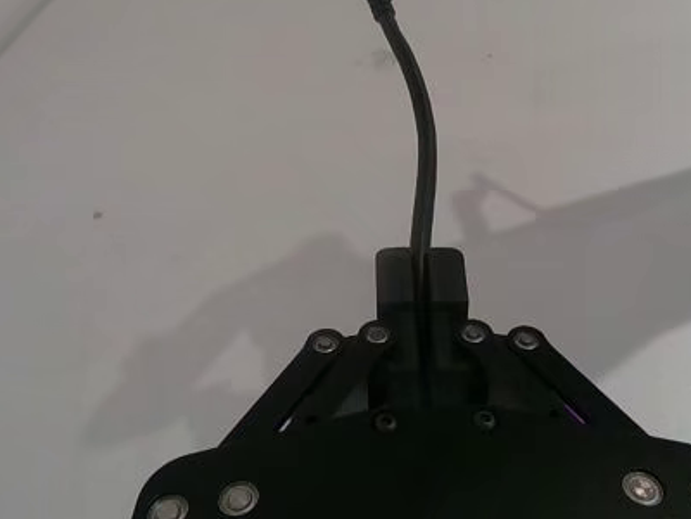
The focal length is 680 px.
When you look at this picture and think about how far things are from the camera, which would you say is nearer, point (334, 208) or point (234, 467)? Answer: point (234, 467)
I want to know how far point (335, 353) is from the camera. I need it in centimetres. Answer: 15.6
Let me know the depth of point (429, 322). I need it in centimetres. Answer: 16.3
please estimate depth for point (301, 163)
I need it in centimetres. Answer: 37.8
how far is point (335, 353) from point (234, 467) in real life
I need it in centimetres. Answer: 4.4
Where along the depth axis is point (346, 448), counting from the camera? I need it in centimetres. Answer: 11.9
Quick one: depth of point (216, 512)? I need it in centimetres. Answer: 11.1
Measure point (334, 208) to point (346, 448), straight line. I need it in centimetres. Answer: 24.4
